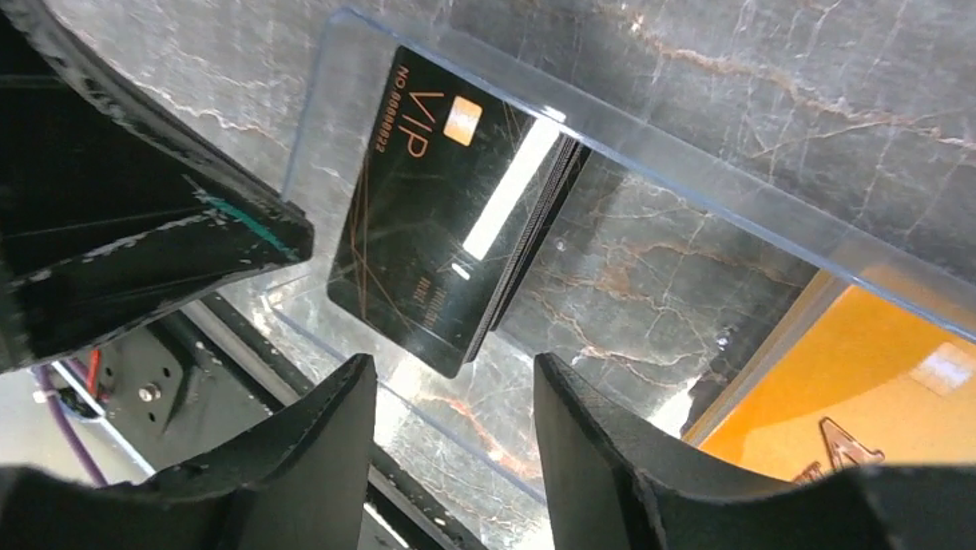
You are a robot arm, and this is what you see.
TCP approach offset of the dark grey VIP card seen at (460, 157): 49 mm
